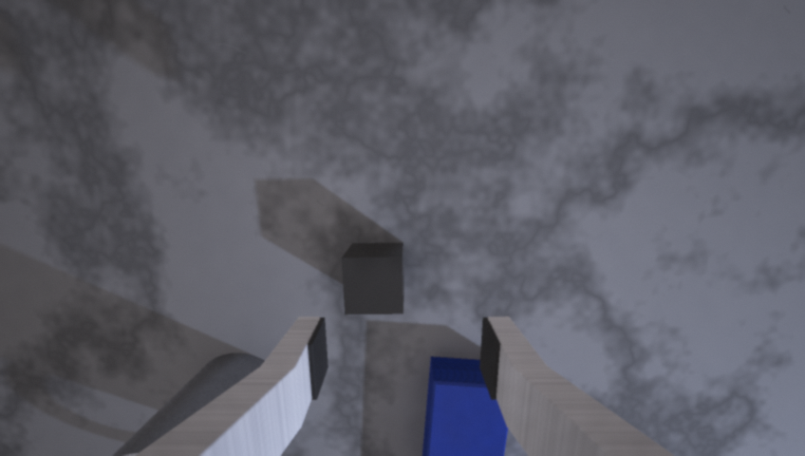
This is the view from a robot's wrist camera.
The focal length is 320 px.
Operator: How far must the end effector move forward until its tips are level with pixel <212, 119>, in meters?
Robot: about 0.103 m
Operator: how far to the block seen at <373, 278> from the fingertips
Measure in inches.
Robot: about 2.5 in
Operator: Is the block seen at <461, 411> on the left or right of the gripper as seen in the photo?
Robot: right
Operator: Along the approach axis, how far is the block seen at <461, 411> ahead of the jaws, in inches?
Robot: about 2.5 in
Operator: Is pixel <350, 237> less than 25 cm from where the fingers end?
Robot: yes
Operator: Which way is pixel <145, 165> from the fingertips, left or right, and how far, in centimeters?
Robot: 17.0 cm to the left
